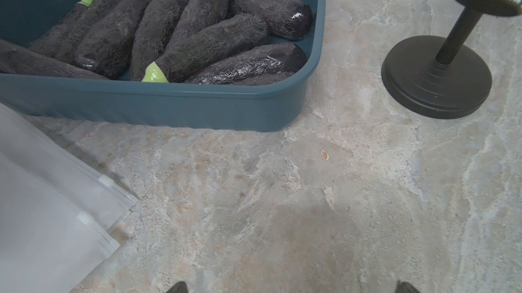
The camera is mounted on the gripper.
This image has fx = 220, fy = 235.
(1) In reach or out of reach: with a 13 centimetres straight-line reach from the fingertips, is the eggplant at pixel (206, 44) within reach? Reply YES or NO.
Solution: NO
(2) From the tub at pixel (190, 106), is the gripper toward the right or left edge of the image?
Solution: right
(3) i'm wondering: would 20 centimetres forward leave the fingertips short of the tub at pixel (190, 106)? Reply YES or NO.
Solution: NO
